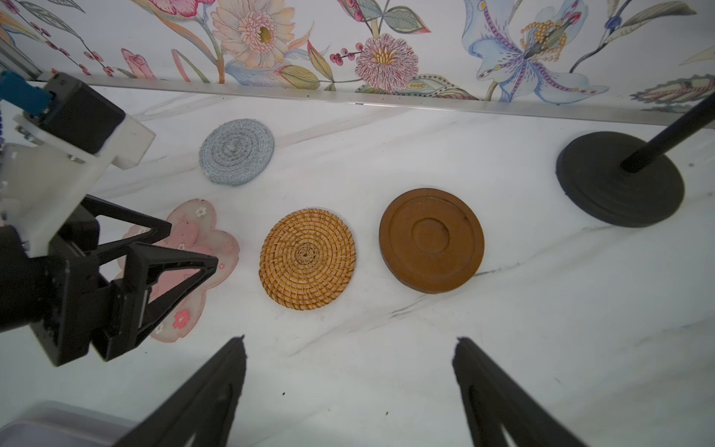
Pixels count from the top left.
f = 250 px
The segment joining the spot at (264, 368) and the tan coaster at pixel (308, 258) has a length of 4.1 in.
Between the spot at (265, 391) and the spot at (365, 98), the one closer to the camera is the spot at (265, 391).
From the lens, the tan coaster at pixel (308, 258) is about 10.9 in away.
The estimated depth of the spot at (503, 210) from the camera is 11.2 in.
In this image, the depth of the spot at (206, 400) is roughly 2.9 in.
